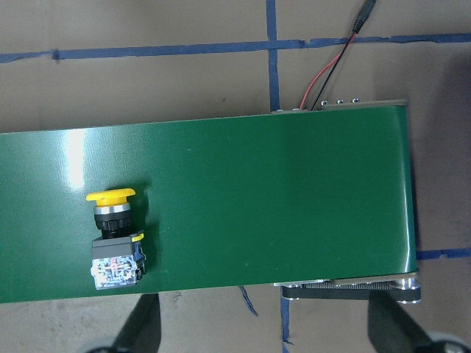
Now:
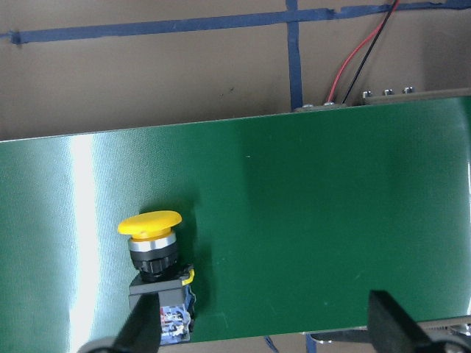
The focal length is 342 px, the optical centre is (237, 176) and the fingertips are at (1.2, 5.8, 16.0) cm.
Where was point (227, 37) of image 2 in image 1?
[221, 59]
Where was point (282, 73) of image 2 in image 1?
[264, 88]
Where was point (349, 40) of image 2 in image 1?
[316, 64]
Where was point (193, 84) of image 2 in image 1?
[193, 95]
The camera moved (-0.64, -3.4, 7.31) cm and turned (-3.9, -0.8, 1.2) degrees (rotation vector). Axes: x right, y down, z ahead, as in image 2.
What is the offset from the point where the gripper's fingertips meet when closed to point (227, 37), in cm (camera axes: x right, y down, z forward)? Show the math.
Same point in image 1: (221, 59)
Lens distortion: small
Without the rotation = (221, 59) rotated by (3.9, 0.8, -1.2) degrees = (223, 33)
Shift in x = 223 - 227 = -4 px, too small to triangulate
Depth ≈ 29.1 cm
Right of the camera = (x - centre x) · depth / focal length = (227 - 237) · 29.1 / 342 = -0.9 cm
Down from the camera = (y - centre y) · depth / focal length = (37 - 176) · 29.1 / 342 = -11.8 cm
Offset = (right, down, depth) - fingertips = (-0.9, -11.8, 29.1) - (1.2, 5.8, 16.0) = (-2.1, -17.6, 13.1) cm
Between the fingers? no
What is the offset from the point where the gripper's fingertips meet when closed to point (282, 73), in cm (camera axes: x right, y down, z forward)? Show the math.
Same point in image 1: (264, 88)
Lens distortion: small
Without the rotation = (264, 88) rotated by (3.9, 0.8, -1.2) degrees = (267, 62)
Shift in x = 267 - 282 = -15 px
Pixels from centre = 267 - 237 = 30 px
Depth = (focal length · move right - pixels from centre · move ahead) / shift = (342 · (-0.64) - 30 · 7.31) / (-15) = (-218.88 - 219.3) / (-15) = -438.18 / (-15) = 29.2 cm
Right of the camera = (x - centre x) · depth / focal length = (282 - 237) · 29.2 / 342 = 3.8 cm
Down from the camera = (y - centre y) · depth / focal length = (73 - 176) · 29.2 / 342 = -8.8 cm
Offset = (right, down, depth) - fingertips = (3.8, -8.8, 29.2) - (1.2, 5.8, 16.0) = (2.6, -14.6, 13.2) cm
Between the fingers? no
